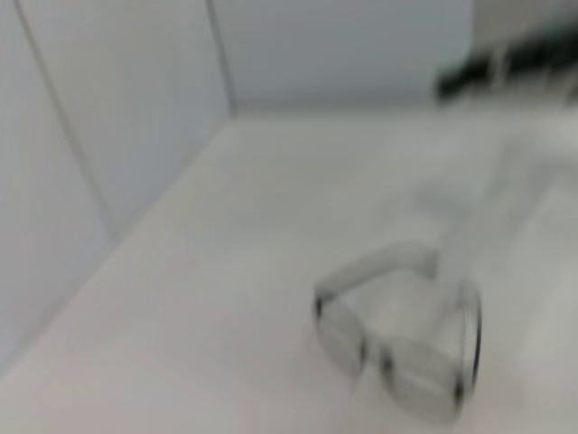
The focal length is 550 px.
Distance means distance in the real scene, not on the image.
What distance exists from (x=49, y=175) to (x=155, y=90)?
0.792 ft

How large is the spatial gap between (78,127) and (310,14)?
1.427ft

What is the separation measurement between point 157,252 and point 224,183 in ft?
0.554

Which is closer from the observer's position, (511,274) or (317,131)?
(511,274)

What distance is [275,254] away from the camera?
69.3cm

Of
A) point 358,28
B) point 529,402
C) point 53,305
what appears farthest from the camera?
point 358,28

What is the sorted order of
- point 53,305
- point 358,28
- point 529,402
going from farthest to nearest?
point 358,28 > point 53,305 > point 529,402

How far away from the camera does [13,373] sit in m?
0.609

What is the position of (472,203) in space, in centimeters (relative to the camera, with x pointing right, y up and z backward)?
(24.2, 2.0, -70.6)

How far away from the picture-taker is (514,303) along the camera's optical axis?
56.6cm

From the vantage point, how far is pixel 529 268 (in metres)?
0.600

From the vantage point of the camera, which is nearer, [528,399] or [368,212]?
[528,399]

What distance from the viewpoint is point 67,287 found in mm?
692

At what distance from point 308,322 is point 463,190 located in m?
0.294

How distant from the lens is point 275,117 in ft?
3.318

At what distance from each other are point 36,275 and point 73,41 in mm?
288

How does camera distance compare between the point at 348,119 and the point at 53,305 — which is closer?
the point at 53,305

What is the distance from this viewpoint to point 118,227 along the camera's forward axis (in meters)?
0.772

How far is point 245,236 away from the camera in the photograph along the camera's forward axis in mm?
733

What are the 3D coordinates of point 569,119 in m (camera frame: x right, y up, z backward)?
(0.429, 0.150, -0.833)

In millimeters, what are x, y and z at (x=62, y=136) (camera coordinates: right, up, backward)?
(-268, 102, -676)

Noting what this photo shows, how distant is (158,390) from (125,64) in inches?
17.77

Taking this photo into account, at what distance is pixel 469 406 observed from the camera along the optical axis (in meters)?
0.483
